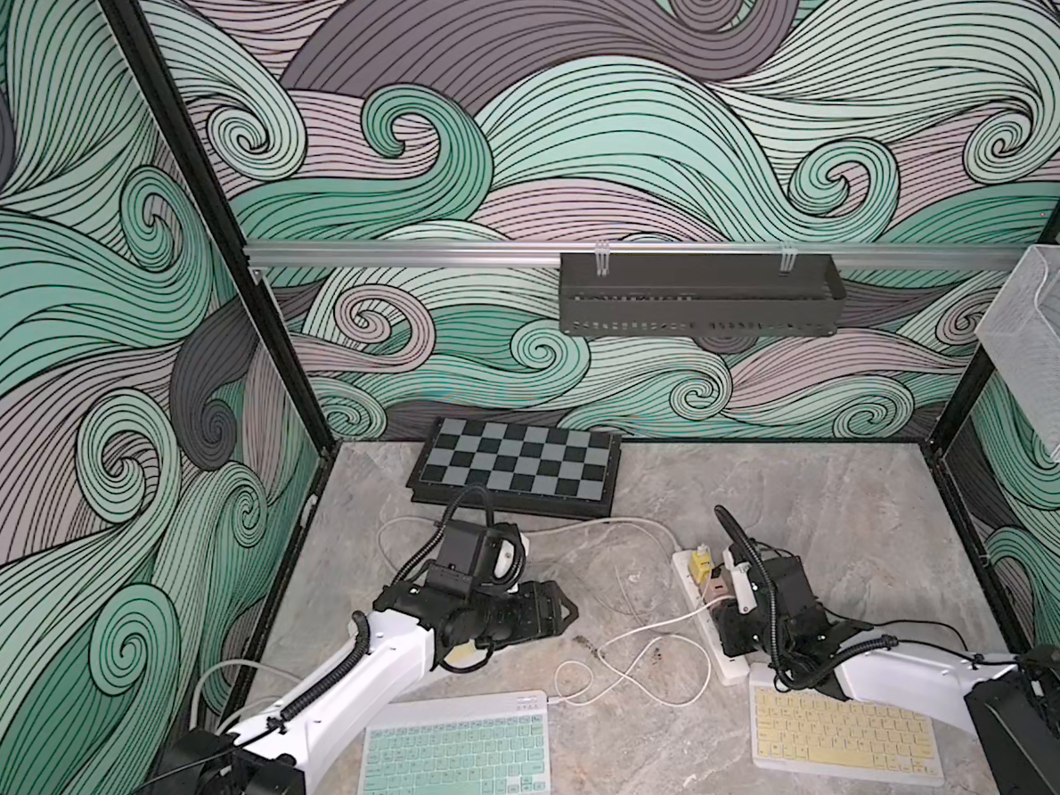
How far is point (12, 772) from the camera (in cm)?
61.5
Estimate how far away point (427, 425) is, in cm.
122.8
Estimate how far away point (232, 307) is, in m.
0.989
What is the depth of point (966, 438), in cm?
120.2
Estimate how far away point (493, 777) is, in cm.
83.8
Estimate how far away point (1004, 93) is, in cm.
81.7
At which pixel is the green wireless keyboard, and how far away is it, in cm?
(495, 749), 86.5 cm
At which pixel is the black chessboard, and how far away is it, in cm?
(522, 463), 115.7 cm
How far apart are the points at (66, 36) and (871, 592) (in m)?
1.231
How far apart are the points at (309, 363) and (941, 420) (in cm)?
118.2
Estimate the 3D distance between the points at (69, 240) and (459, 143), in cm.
46.2
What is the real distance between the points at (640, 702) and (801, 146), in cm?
79.5
